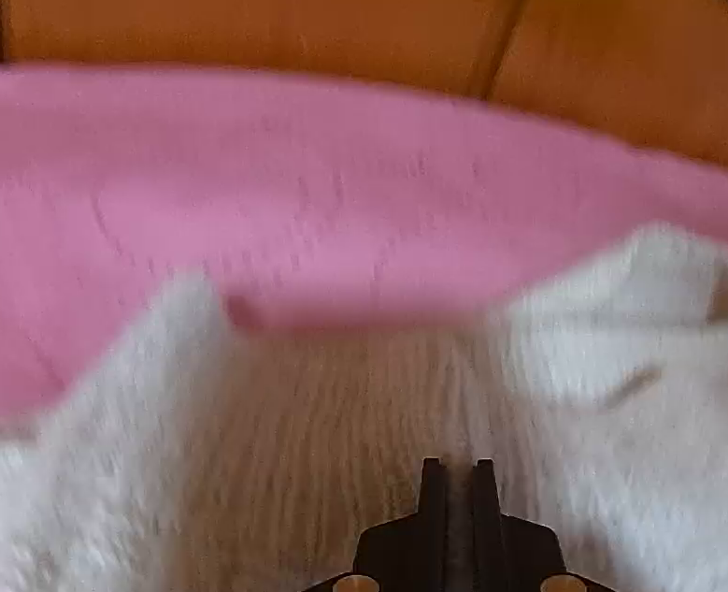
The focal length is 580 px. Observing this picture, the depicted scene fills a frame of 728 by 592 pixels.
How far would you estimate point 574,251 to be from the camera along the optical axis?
281mm

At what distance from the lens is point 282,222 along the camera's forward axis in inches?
9.97

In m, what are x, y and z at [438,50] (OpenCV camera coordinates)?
(0.048, -0.174, 0.382)

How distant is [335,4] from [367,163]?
0.449 ft

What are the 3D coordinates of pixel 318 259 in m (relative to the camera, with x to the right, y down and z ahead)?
(-0.019, -0.015, 0.239)

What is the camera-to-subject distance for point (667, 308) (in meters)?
0.201

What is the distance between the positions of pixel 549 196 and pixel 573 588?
0.273 m

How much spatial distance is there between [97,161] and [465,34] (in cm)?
25.7

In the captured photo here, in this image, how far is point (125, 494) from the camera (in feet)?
0.423

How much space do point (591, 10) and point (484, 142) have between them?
0.138m

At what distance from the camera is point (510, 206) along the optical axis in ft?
0.983

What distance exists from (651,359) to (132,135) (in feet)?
0.891

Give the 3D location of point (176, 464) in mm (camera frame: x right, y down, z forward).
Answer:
(-49, 42, 139)

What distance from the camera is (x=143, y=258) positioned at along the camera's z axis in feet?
0.724

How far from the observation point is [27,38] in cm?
34.1

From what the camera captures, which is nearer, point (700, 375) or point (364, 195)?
point (700, 375)

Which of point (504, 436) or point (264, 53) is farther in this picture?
point (264, 53)

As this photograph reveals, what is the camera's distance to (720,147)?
437 mm

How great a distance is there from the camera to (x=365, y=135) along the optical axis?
0.325 meters

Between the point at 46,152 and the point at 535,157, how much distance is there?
289mm

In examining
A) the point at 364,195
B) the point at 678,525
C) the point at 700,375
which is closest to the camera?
the point at 678,525

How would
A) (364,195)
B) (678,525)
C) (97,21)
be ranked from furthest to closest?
(97,21)
(364,195)
(678,525)
